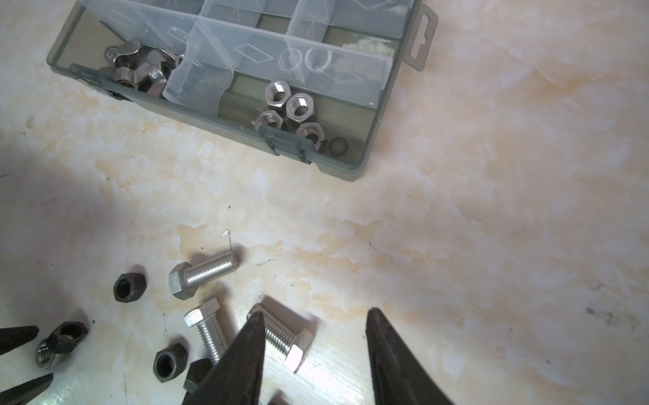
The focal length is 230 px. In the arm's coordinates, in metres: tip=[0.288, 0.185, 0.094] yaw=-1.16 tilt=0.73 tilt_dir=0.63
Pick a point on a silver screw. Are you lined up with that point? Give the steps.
Silver screw: pixel (291, 342)
Spot straight below the gripper: (334, 290)
Offset right in the image ≈ -0.029 m
Offset up in the image ≈ -0.030 m
Image right, in the arm's axes = (cos(yaw), sin(yaw)) = (cos(-1.16), sin(-1.16)) = (0.399, -0.917)
Image up, in the arm's axes = (-sin(yaw), cos(yaw)) = (0.917, 0.399)
Move = offset right · image right + offset up · image up = -0.029 · (0.399, -0.917) + (-0.030) · (0.917, 0.399) = (-0.039, 0.015) m
New position = tip + move = (0.288, 0.185) + (-0.039, 0.015) = (0.249, 0.200) m
Length of the move = √((-0.039)² + 0.015²) = 0.042 m
Lined up (within 0.02 m)? 0.042 ≥ 0.02, so no
